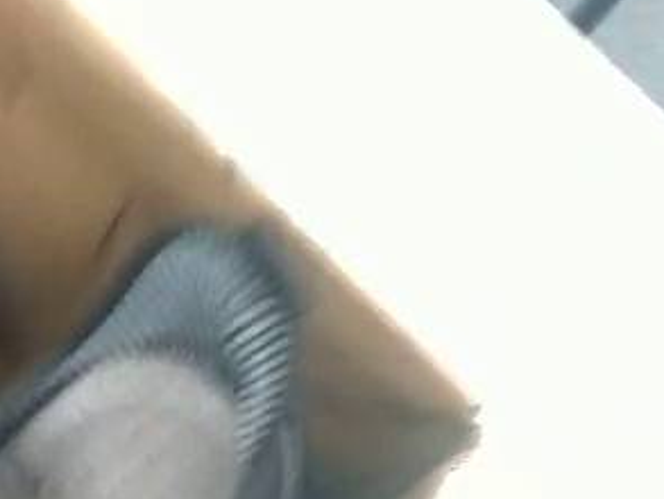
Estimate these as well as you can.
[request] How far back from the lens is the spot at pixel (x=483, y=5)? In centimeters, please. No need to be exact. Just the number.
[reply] 59
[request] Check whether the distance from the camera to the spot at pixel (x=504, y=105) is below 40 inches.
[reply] yes
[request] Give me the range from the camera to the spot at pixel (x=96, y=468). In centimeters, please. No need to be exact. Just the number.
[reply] 30
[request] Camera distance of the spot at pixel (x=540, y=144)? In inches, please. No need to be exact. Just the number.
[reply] 22
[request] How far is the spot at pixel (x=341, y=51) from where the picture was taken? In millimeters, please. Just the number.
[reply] 529
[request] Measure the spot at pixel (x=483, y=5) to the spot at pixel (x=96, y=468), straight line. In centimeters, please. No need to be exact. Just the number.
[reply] 35
